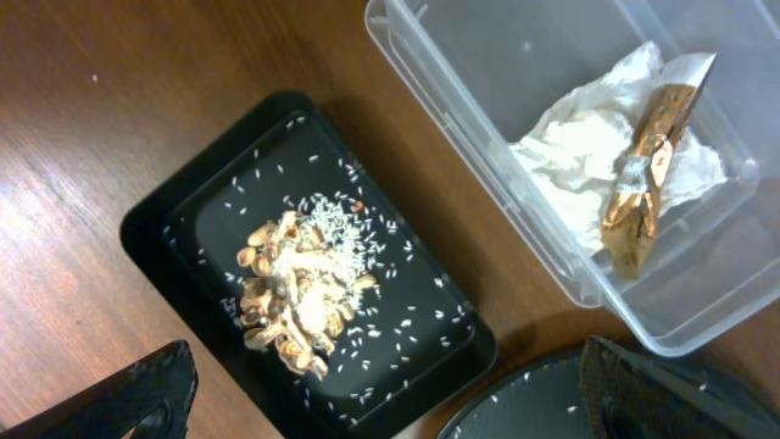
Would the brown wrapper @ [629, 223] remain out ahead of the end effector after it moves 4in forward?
yes
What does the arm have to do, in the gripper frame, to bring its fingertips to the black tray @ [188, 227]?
6.8in left, then 3.2in down, then 9.0in forward
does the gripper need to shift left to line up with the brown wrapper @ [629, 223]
no
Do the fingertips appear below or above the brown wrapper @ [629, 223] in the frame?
below
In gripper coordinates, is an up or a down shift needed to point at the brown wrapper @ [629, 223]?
down
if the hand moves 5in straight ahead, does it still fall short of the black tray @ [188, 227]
yes
